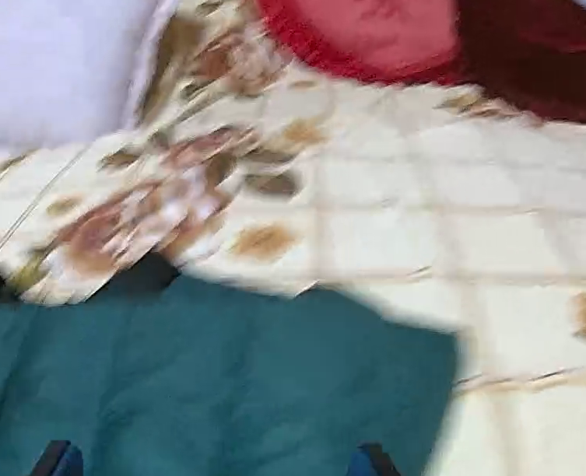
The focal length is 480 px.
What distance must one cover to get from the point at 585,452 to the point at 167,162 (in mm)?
473

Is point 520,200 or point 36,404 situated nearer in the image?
point 36,404

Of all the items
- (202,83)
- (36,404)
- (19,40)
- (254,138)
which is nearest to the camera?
(36,404)

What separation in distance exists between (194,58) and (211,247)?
0.571 meters

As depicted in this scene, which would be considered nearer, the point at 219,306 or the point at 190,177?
the point at 219,306

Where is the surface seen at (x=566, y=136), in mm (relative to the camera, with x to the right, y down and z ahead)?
(375, -152, 567)

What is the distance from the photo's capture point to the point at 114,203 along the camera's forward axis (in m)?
0.450

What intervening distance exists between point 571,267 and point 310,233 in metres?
0.219

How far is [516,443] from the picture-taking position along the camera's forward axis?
0.220 meters

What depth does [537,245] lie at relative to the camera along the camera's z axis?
1.199 feet

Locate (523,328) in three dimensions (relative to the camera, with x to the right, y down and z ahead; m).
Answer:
(0.156, 0.053, 0.289)

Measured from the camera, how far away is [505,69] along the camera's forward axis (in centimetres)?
78.6

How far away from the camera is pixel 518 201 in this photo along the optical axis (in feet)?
1.379

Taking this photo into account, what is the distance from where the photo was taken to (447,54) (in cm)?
81.4

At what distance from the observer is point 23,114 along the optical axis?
2.041 ft

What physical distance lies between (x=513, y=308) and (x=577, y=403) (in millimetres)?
85

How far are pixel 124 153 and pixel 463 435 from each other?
1.570 feet

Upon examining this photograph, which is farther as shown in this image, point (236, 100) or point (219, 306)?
point (236, 100)

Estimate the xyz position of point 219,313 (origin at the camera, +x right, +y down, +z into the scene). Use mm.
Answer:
(-42, 42, 265)

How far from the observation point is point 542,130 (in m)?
0.578

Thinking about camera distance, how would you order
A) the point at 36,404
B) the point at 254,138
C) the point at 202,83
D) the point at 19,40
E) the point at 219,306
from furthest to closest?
the point at 202,83 > the point at 19,40 > the point at 254,138 > the point at 219,306 > the point at 36,404

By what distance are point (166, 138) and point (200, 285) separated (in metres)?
0.342

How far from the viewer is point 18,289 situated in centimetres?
33.8
